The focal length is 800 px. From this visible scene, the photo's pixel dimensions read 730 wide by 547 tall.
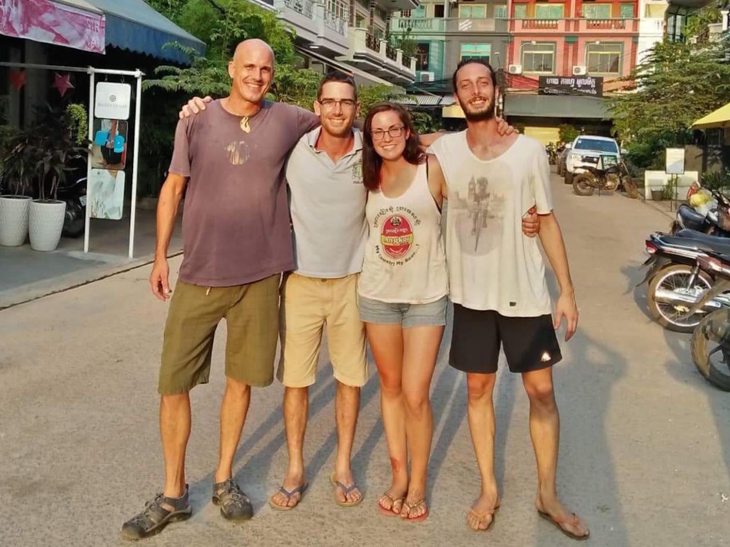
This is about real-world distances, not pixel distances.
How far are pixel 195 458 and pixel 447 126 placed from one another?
44457 mm

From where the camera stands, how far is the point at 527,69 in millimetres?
50775

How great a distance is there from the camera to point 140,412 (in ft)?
15.1

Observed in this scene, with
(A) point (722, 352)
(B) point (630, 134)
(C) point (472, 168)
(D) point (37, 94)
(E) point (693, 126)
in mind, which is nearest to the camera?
(C) point (472, 168)

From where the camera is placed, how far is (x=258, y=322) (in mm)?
3330

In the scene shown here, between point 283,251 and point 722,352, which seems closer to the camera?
point 283,251

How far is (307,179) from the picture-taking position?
3295 mm

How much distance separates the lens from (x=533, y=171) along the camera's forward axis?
3126 mm

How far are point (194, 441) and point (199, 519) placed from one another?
896 mm

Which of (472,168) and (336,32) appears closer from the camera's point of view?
(472,168)

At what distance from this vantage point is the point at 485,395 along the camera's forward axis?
3.37m

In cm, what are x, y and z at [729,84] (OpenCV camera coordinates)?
(1059, -550, 2316)

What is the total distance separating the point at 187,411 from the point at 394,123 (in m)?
1.44

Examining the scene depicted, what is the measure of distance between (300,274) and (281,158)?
0.49 metres

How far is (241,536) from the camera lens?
3.18 m

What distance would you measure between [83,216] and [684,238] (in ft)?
24.2

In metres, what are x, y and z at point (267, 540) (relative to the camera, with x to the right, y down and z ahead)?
(-0.38, 1.05, 3.16)

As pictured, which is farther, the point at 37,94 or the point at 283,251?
the point at 37,94

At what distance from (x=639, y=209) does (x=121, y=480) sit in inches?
657

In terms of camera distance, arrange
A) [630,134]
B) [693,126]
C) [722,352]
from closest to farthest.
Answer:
[722,352] → [693,126] → [630,134]

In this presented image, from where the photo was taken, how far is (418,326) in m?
3.25

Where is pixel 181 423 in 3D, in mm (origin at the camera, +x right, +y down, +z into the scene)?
(-744, 606, 3263)

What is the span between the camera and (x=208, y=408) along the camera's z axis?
15.5 ft
